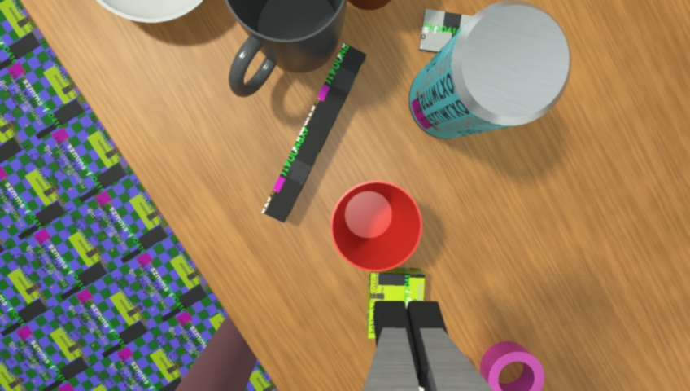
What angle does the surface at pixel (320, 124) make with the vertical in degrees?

90 degrees

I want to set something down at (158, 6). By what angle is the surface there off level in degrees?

37 degrees

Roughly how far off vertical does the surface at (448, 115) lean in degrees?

0 degrees

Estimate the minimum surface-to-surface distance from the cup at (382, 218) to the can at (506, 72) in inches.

2.1 inches

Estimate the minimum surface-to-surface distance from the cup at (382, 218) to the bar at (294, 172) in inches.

1.4 inches

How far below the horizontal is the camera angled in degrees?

85 degrees

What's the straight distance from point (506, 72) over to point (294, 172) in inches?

6.6 inches

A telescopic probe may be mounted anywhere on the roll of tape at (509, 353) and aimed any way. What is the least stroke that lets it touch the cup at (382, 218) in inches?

5.5 inches

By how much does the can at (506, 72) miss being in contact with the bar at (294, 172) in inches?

1.7 inches

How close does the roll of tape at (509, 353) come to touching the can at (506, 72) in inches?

7.5 inches

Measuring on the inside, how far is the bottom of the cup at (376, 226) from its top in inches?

2.3 inches

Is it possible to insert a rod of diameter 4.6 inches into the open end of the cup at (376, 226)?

no

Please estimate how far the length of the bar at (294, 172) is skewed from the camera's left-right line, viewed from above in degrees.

64 degrees

